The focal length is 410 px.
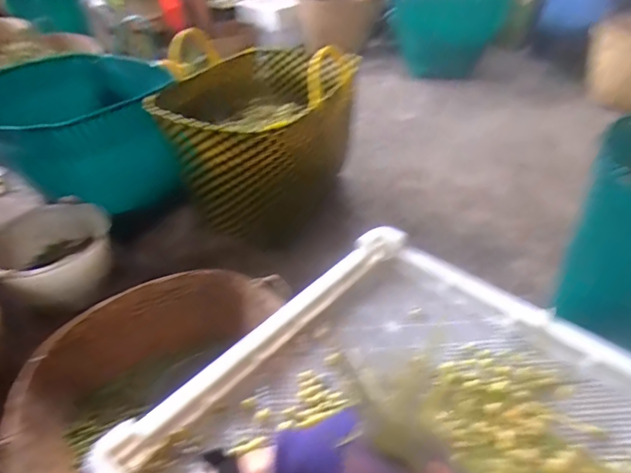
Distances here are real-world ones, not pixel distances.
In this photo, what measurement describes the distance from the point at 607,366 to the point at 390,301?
32.5 centimetres

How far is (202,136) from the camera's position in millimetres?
1047

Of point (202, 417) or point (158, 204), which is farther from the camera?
point (158, 204)

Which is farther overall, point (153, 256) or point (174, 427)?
point (153, 256)

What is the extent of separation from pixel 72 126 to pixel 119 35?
1.130m

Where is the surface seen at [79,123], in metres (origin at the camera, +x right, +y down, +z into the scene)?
(-0.586, -0.281, 1.016)

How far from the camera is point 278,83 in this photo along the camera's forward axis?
56.97 inches

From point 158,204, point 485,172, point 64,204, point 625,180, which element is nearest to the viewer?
point 625,180

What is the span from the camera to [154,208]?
133.8 cm

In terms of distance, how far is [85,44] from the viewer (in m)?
1.793

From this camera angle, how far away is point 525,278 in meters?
1.163

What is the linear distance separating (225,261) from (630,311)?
3.457 feet

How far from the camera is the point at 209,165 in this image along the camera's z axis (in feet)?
3.568

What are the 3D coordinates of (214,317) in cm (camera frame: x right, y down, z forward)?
(-25.4, 20.4, 103.0)

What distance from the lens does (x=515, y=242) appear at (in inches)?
50.89

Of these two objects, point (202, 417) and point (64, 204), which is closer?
point (202, 417)

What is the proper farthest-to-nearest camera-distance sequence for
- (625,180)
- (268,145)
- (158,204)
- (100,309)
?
(158,204) > (268,145) > (100,309) > (625,180)

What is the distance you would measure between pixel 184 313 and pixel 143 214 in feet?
1.538

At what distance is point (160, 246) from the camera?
133.4cm

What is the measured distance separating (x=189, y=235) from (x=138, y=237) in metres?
0.159

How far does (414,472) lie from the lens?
28.6 cm

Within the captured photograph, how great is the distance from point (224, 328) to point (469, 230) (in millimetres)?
833

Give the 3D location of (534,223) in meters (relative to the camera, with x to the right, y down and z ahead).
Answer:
(0.730, -0.044, 1.365)
